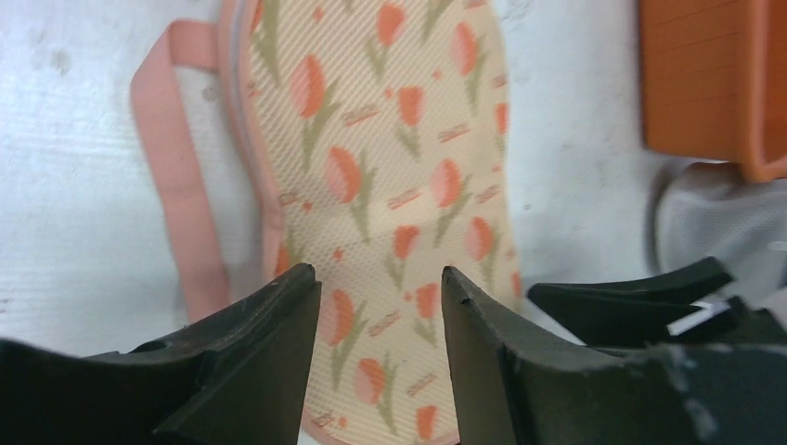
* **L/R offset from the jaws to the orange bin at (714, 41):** right 28.8 centimetres
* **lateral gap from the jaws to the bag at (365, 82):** left 1.0 centimetres
